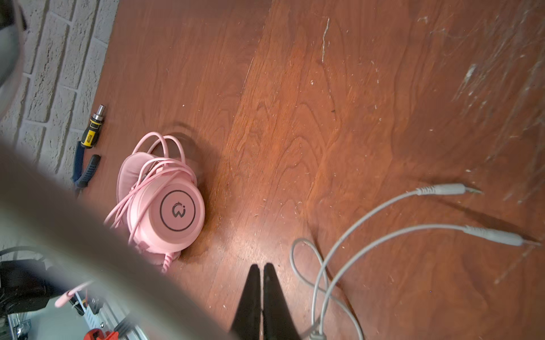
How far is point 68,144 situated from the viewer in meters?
0.604

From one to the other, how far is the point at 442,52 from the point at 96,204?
69.3cm

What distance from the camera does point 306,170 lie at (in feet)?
0.769

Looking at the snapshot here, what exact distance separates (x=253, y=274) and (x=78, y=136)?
803 mm

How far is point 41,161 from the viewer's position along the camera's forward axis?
0.567 meters

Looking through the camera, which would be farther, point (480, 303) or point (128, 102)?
point (128, 102)

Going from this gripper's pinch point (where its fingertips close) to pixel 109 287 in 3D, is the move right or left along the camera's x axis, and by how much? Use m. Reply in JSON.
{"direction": "left", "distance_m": 0.045}

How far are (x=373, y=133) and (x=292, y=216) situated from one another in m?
0.127

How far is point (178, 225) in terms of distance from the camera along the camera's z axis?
0.255 m

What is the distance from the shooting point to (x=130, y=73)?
1.528 ft

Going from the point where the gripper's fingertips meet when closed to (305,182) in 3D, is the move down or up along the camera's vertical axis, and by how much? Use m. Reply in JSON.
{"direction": "up", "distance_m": 0.031}

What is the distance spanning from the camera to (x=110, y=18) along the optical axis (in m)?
0.587

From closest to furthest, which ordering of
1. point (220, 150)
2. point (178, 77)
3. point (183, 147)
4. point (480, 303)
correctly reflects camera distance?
point (480, 303)
point (220, 150)
point (183, 147)
point (178, 77)

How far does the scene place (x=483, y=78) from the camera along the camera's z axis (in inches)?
6.55

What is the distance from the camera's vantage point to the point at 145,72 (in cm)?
43.2

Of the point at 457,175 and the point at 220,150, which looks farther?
the point at 220,150

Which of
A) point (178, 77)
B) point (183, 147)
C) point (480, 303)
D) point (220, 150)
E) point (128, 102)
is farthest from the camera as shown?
point (128, 102)

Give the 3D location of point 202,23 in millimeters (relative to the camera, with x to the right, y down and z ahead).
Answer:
(-108, -246, 352)

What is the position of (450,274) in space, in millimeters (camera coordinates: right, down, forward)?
(164, 88, 165)

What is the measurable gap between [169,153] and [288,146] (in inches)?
9.40

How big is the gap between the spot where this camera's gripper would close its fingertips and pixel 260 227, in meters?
0.166

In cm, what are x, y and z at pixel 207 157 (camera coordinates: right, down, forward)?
(-8.9, -1.3, 31.7)

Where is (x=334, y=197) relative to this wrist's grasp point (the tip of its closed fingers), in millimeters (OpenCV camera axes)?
(84, -17, 122)

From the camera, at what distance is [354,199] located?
0.206 metres

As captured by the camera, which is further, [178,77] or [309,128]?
[178,77]

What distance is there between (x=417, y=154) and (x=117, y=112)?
1.961 ft

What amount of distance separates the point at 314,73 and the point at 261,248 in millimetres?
222
